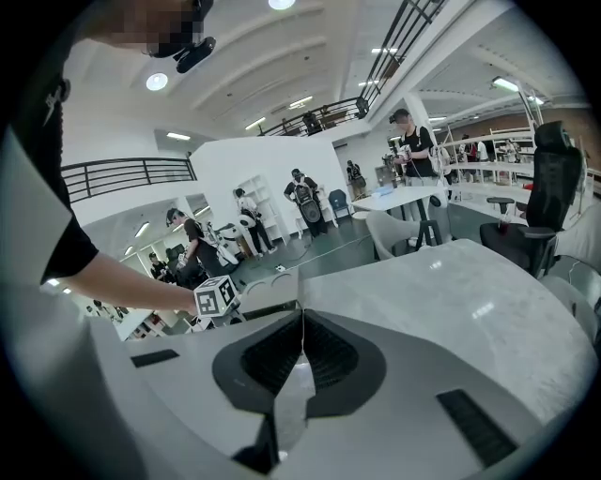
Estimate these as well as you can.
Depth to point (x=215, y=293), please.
0.26 m, roughly.
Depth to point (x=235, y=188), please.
3.45 m, roughly.
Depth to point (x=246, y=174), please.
3.32 m, roughly.
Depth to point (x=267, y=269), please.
2.62 m, roughly.
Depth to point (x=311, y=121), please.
4.15 m, roughly.
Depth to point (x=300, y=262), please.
2.42 m, roughly.
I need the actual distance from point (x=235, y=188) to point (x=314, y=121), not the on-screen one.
Best guess: 3.66 m.
